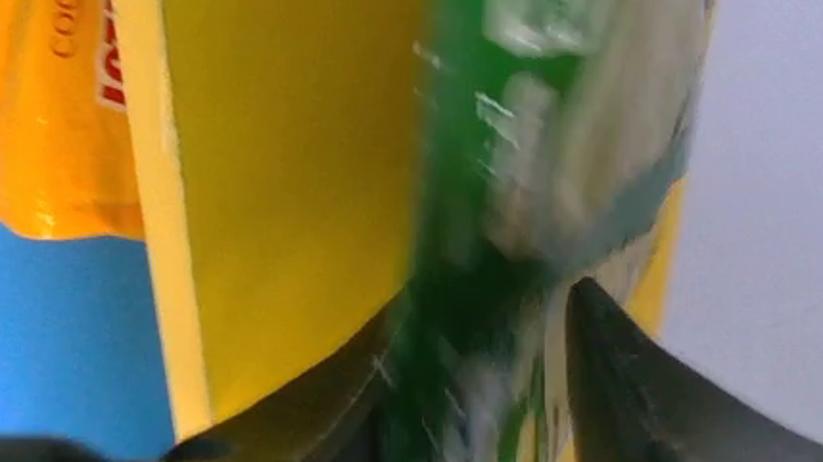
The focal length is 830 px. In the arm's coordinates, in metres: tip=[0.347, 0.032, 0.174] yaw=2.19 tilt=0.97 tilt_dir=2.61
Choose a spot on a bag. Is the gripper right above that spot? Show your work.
Bag: pixel (25, 158)
Going straight down, the gripper lands at: (379, 234)
Error right in the image: about -0.031 m
Error up in the image: about 0.008 m
Image right, in the arm's axes = (cos(yaw), sin(yaw)) = (cos(2.19), sin(2.19)) = (-0.580, 0.814)
Image up, in the arm's axes = (-sin(yaw), cos(yaw)) = (-0.814, -0.580)
Move = error right * image right + error up * image up = -0.031 * (-0.580, 0.814) + 0.008 * (-0.814, -0.580) = (0.011, -0.030) m
Target = tip + move = (0.347, 0.032) + (0.011, -0.030) = (0.358, 0.002) m
Distance to move = sqrt(0.011^2 + (-0.030)^2) = 0.032 m
Lined up (within 0.02 m)? 0.032 >= 0.02, so no
